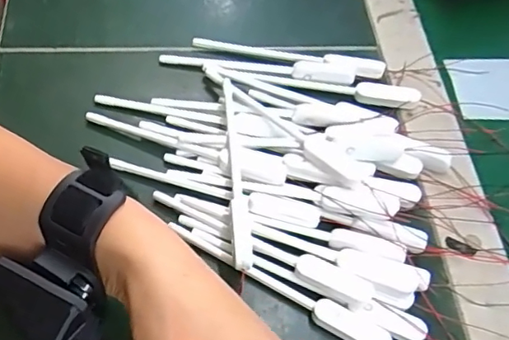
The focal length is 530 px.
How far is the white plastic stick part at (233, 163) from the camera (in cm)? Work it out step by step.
Opposite edges: (230, 80), (243, 272)
True size ≈ 12.5 cm
Size in pixels = √((243 - 230)² + (272 - 80)²) = 192 px
Depth = focal length × true size / size in pixels = 530 × 12.5 / 192 = 34.5 cm
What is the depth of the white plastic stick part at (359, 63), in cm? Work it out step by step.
Opposite edges: (193, 37), (385, 71)
True size ≈ 15.0 cm
Size in pixels = √((385 - 193)² + (71 - 37)²) = 195 px
Depth = focal length × true size / size in pixels = 530 × 15.0 / 195 = 40.8 cm
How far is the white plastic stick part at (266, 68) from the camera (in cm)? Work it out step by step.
Opposite edges: (158, 57), (355, 76)
True size ≈ 15.0 cm
Size in pixels = √((355 - 158)² + (76 - 57)²) = 198 px
Depth = focal length × true size / size in pixels = 530 × 15.0 / 198 = 40.2 cm
